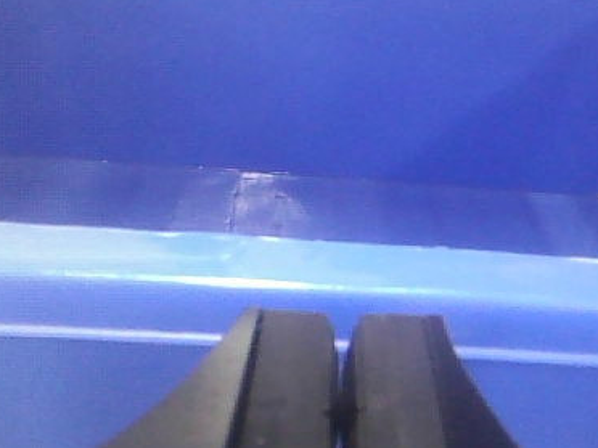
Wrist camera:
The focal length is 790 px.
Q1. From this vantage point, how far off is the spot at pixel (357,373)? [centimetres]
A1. 10.1 centimetres

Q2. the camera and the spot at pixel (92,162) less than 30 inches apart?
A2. Yes

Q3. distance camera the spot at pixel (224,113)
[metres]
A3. 0.477 metres

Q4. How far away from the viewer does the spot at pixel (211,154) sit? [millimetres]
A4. 491 millimetres

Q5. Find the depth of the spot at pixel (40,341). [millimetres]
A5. 165 millimetres

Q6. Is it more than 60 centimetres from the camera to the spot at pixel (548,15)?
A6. No

